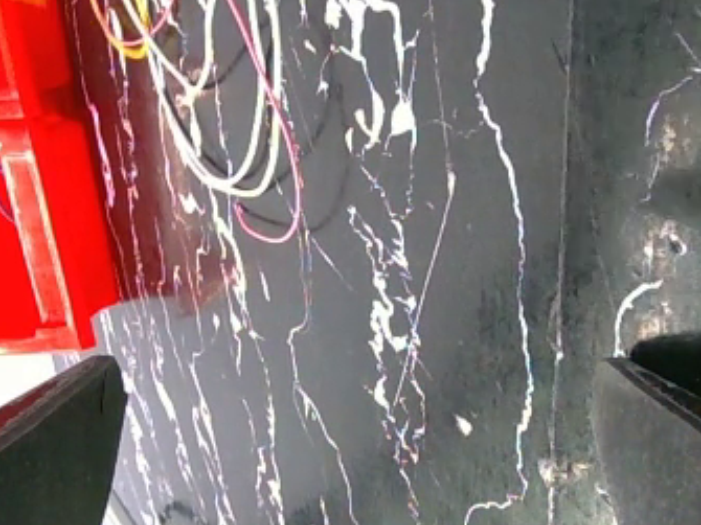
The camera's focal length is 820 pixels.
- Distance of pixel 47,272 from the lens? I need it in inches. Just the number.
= 16
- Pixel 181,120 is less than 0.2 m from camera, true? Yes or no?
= no
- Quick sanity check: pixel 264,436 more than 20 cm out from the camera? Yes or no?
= yes
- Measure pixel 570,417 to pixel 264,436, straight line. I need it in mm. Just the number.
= 177
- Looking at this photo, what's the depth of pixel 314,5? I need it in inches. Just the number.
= 8
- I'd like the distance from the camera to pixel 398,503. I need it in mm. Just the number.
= 236
